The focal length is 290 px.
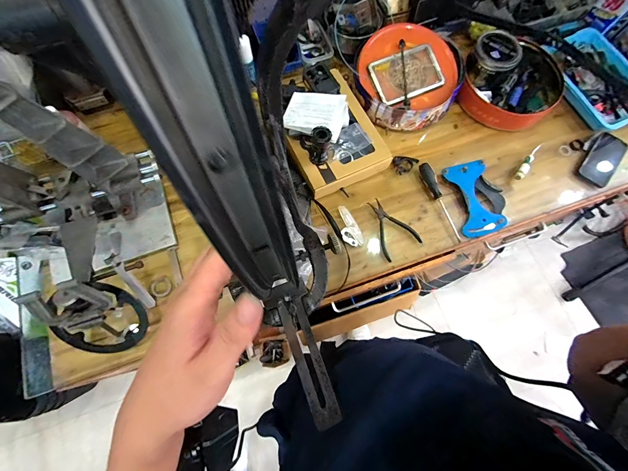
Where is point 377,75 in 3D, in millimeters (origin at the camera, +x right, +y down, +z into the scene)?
(168, -426, 766)

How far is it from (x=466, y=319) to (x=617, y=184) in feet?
2.856

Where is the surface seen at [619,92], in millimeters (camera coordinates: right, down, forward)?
(916, -430, 867)

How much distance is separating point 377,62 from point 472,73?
1.048ft

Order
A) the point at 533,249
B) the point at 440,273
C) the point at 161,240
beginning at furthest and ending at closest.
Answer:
the point at 533,249, the point at 440,273, the point at 161,240

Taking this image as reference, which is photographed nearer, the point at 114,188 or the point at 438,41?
the point at 114,188

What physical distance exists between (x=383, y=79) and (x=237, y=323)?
0.788 metres

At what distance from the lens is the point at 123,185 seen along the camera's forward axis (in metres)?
0.641

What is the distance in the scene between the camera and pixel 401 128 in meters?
0.799

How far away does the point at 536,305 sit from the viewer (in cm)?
153.1

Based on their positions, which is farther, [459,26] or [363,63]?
[459,26]

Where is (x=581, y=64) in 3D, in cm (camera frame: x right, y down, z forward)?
(80.5, -51.6, 87.1)

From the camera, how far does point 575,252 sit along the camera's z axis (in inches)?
63.48

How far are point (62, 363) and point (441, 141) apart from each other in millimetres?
1093

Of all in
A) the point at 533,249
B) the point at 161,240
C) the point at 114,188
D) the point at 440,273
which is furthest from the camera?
the point at 533,249

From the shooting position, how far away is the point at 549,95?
2.891ft

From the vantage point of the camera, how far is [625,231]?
5.439ft

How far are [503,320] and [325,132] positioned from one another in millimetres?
1455

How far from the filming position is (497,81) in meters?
0.842

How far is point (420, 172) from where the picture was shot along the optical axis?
0.777 m

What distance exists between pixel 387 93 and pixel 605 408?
76.5cm

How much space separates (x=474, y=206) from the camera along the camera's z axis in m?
0.754

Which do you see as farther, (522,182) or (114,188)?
(522,182)
